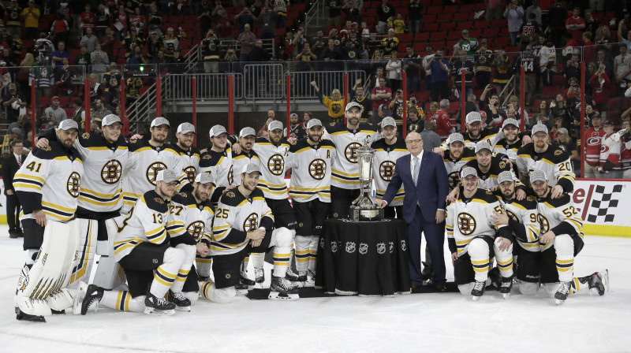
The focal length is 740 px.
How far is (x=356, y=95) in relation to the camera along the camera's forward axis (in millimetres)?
10711

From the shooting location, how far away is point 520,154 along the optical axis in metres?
7.05

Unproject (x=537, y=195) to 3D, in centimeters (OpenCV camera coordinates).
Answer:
(197, 16, 652)

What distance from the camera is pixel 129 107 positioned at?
1148 cm

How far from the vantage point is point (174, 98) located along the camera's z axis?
459 inches

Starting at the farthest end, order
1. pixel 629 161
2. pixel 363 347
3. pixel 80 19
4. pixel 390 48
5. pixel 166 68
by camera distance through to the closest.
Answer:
1. pixel 80 19
2. pixel 390 48
3. pixel 166 68
4. pixel 629 161
5. pixel 363 347

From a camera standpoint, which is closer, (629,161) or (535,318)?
(535,318)

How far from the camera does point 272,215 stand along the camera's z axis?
6.57 meters

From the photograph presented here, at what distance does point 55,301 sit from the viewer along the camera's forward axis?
5805mm

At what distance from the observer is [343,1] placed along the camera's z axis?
1652 cm

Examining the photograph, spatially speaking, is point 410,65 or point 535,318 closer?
point 535,318

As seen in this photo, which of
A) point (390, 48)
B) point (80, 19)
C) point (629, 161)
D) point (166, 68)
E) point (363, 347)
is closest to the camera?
point (363, 347)

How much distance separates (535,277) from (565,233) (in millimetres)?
479

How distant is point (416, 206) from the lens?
677cm

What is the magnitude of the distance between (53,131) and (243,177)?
63.5 inches

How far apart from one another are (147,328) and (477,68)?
6602 mm

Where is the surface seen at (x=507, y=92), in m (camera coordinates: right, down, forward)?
(2.66, -1.16, 10.17)

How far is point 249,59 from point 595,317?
9954 mm

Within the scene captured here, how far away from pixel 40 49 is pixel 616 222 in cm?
1270

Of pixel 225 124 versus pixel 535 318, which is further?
pixel 225 124

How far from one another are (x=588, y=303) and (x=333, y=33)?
30.6 feet

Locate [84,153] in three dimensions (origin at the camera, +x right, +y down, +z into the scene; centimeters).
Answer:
(-193, -19, 612)

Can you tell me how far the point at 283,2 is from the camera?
16484mm
